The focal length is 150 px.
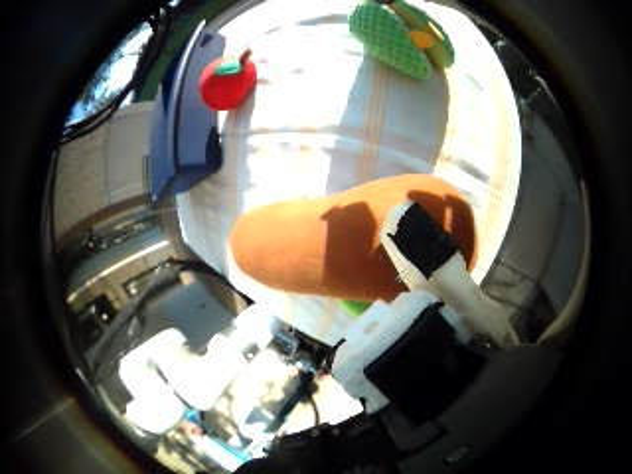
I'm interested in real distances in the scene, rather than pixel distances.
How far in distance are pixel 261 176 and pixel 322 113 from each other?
0.354 ft

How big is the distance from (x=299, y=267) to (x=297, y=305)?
0.174 m

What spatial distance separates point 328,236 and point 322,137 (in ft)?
0.365

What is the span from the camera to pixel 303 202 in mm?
106

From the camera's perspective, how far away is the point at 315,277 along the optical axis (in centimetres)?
8.8

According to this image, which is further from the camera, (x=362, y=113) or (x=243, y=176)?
(x=243, y=176)

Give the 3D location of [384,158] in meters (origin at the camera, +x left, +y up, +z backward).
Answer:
(-0.060, 0.066, -0.117)

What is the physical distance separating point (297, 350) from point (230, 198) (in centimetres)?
59.8

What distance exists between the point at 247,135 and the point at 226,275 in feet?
1.039

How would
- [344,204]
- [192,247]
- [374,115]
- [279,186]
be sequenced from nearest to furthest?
[344,204] → [374,115] → [279,186] → [192,247]

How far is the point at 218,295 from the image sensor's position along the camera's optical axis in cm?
280.8

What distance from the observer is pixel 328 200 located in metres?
0.092

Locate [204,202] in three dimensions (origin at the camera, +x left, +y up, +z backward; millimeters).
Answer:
(246, 68, -279)

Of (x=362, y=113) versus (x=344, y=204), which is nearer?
(x=344, y=204)

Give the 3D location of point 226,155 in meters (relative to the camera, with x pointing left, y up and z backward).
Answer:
(0.147, 0.128, -0.204)

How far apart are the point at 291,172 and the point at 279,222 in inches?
3.35

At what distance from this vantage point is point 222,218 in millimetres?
259

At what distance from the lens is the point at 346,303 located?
13.4 cm

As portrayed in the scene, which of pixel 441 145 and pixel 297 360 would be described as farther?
pixel 297 360

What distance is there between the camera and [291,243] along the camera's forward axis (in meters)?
0.094

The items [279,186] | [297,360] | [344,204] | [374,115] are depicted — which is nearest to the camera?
[344,204]

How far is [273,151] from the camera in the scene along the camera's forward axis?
0.164 meters

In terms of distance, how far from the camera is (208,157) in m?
0.184
